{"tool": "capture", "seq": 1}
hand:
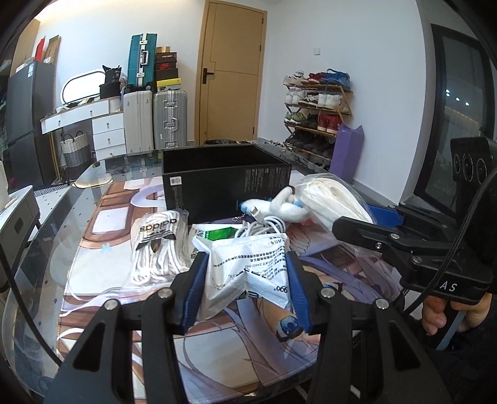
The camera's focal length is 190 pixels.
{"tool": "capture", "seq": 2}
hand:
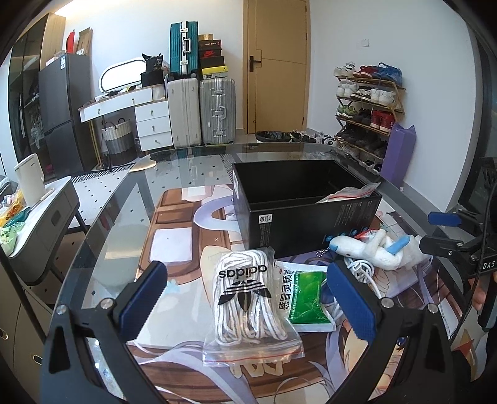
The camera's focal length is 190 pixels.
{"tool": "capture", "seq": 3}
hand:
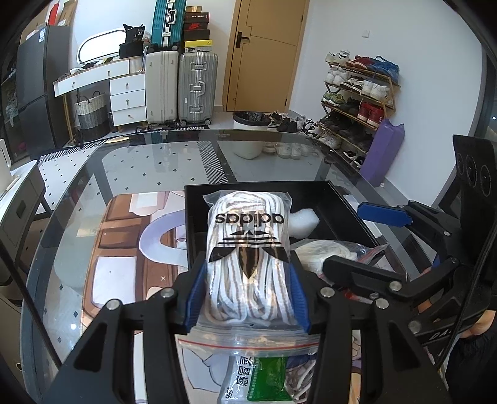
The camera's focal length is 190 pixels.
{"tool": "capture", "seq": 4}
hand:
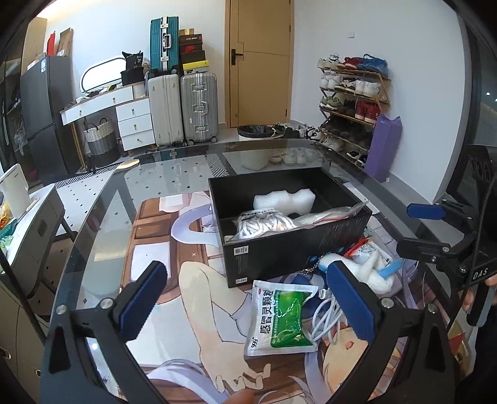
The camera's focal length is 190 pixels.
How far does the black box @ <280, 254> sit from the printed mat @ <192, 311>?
around 111 millimetres

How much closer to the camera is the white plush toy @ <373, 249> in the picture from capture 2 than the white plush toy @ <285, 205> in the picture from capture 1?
50 millimetres

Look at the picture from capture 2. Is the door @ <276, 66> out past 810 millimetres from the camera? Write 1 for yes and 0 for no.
1

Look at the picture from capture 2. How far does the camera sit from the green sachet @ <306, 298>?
around 159 millimetres

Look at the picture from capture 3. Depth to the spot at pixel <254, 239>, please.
around 117 millimetres

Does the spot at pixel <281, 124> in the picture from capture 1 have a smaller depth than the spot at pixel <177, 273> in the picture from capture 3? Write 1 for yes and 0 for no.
0

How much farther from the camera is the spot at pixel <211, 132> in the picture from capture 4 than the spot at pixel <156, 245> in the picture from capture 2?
1576 millimetres

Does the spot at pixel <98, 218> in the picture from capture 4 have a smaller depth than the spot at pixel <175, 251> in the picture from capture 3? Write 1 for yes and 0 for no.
0

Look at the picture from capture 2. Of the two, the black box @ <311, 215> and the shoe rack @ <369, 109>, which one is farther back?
the shoe rack

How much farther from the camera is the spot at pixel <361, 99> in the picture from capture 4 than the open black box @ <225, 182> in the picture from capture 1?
952 millimetres

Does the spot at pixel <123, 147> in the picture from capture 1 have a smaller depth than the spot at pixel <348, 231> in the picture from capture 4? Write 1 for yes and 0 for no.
0

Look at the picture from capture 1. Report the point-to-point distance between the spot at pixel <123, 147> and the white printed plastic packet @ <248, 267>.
around 2002 millimetres

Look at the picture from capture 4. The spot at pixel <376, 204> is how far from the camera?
around 335 millimetres

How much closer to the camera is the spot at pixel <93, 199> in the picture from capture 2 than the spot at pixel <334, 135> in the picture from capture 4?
432 millimetres

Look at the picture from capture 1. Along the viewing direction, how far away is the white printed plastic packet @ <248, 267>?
around 119 millimetres

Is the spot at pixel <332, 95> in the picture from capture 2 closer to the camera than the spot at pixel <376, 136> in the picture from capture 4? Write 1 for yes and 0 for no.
0

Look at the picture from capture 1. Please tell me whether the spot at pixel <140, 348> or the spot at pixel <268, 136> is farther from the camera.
the spot at pixel <268, 136>

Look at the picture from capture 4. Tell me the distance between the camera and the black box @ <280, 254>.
around 183 millimetres

